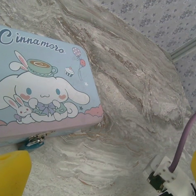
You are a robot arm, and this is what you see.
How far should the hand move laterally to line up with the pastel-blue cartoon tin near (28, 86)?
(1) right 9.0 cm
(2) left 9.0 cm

(2) left 9.0 cm

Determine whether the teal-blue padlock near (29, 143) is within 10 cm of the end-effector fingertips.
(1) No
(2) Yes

(1) No

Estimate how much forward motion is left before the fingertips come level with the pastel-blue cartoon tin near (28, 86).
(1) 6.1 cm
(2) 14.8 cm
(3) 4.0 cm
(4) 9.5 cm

(4) 9.5 cm

